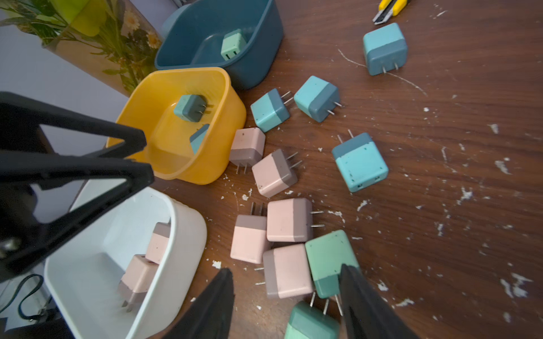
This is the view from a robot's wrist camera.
In this image, the mint green cube plug at pixel (328, 258) sits on the gripper's right.
In this image, the white plastic tray at pixel (188, 232) sits on the gripper's left.
The fingertips would draw level with the white plastic tray at pixel (188, 232) after a forward move of 4 in.
Straight-line range from the fingertips to the pale pink cube plug at pixel (289, 273): 4 in.
The distance from the camera to the mint green cube plug at pixel (328, 258) is 7 in.
